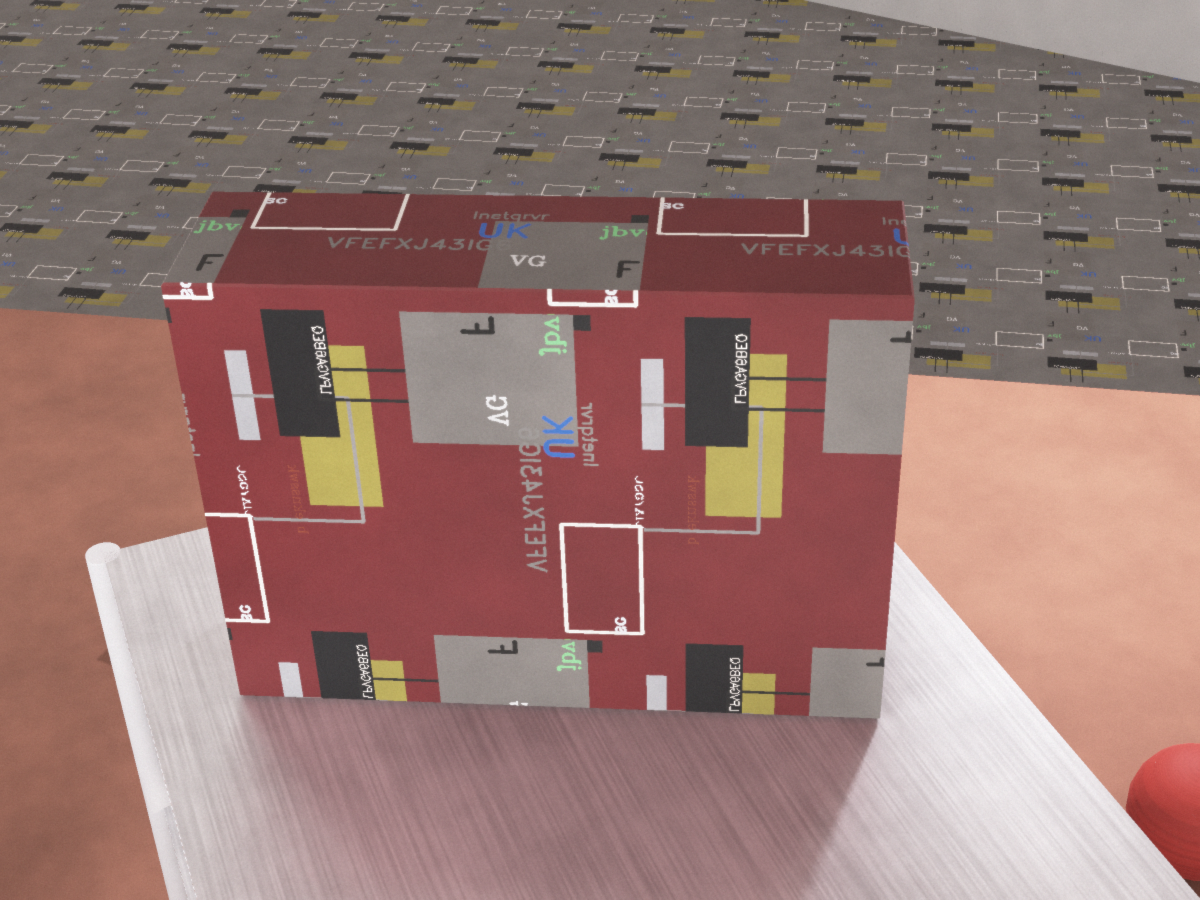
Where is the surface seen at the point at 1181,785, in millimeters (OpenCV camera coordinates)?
(294, 170, 926)

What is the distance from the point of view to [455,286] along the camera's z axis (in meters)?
0.562

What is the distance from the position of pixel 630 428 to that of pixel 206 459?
0.142 meters

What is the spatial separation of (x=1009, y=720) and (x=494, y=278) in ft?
0.807

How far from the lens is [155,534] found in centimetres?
122.1

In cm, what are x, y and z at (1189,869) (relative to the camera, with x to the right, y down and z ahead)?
(29.9, 21.3, 92.8)

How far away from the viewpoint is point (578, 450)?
0.592 meters

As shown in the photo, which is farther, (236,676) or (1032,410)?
(1032,410)

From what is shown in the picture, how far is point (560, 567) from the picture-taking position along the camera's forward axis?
24.47 inches

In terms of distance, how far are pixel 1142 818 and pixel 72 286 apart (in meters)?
2.466

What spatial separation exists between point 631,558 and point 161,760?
18.2 cm

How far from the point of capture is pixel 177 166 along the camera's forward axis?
3.418m

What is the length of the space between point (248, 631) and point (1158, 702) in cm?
61.6

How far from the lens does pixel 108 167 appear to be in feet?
11.230

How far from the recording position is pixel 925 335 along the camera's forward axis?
9.389 ft

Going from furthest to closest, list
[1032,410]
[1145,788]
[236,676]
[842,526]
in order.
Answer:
[1032,410]
[1145,788]
[236,676]
[842,526]

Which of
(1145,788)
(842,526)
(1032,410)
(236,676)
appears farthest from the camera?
(1032,410)

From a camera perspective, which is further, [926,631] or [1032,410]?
[1032,410]

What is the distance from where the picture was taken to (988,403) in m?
1.320

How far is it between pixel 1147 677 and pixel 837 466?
0.567 m

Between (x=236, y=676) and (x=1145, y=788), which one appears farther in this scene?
(x=1145, y=788)

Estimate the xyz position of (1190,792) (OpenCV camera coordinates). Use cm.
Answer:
(29.7, 17.3, 92.2)

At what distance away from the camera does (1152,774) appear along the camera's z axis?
37.03 inches
